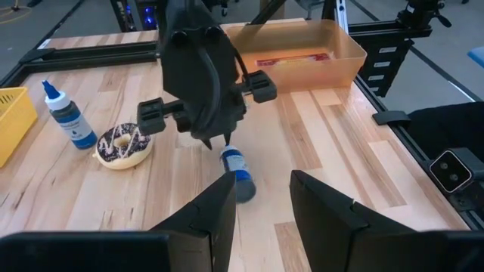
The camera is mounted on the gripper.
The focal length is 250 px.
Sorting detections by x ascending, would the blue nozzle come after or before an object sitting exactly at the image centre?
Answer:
before
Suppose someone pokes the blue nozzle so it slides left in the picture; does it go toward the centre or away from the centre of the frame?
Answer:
away from the centre
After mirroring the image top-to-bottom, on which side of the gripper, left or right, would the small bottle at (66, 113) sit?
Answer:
left
